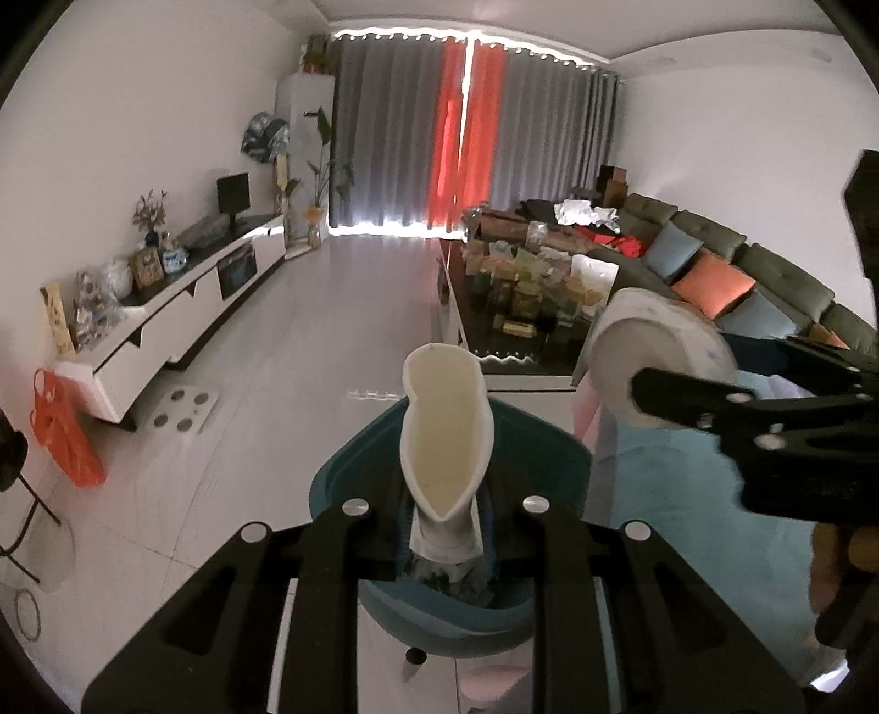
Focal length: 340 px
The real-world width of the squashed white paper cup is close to 2.7 cm.
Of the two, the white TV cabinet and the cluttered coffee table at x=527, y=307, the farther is the white TV cabinet.
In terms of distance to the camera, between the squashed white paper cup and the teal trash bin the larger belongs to the teal trash bin.
